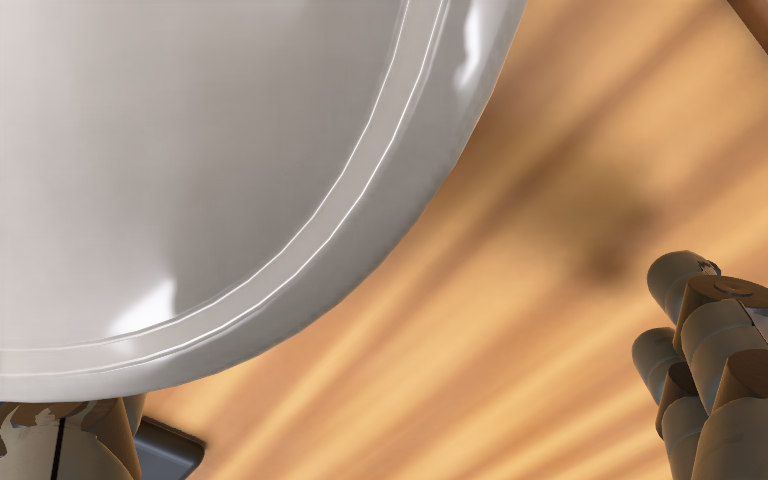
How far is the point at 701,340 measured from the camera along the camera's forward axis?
3.26 inches

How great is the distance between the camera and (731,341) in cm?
7.6

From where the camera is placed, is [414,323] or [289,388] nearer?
[414,323]

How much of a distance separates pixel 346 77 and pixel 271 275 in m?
0.018

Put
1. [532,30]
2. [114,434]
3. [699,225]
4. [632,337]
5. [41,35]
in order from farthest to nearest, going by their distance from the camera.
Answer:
[632,337] > [699,225] > [532,30] > [114,434] > [41,35]

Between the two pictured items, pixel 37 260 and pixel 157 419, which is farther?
pixel 157 419

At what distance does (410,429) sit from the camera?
0.201m

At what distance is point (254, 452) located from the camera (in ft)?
0.701

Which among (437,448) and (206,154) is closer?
(206,154)

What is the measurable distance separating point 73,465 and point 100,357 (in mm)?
34

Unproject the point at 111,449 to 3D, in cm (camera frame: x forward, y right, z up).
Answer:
(7.5, -4.7, -3.6)

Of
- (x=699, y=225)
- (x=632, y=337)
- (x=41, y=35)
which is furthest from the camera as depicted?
(x=632, y=337)

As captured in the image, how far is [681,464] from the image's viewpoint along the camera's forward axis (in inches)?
3.33

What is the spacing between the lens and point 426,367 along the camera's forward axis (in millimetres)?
179

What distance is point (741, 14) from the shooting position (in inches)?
4.23

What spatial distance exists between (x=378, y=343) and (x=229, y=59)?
15.3 centimetres

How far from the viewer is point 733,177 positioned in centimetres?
13.2

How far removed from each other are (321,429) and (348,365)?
0.045 m

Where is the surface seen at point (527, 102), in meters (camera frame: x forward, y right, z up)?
(0.121, 0.040, 0.038)

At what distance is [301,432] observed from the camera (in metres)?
0.204

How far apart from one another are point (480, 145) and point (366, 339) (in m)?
0.087

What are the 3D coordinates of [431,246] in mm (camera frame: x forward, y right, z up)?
(148, 16, -2)
